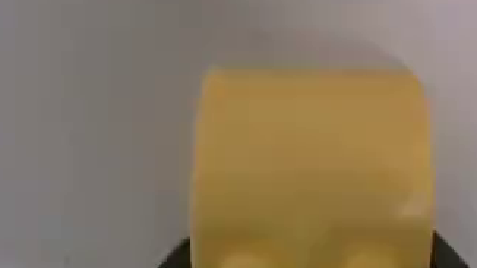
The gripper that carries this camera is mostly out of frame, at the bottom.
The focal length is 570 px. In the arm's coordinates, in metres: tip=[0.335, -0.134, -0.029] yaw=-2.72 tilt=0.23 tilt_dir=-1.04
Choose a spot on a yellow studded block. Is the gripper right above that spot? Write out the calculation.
Yellow studded block: pixel (310, 154)
Where the gripper would land: (310, 264)
Error right in the image ≈ 0.000 m
Error up in the image ≈ 0.027 m
Image right, in the arm's axes = (cos(yaw), sin(yaw)) = (cos(-2.72), sin(-2.72)) = (-0.912, -0.409)
Image up, in the arm's axes = (-sin(yaw), cos(yaw)) = (0.409, -0.912)
Move = error right × image right + error up × image up = 0.000 × (-0.912, -0.409) + 0.027 × (0.409, -0.912) = (0.011, -0.025) m
Target = tip + move = (0.335, -0.134) + (0.011, -0.025) = (0.346, -0.159) m
Length of the move = √(0.011² + (-0.025)²) = 0.027 m
Lined up (within 0.02 m)? 0.027 ≥ 0.02, so no
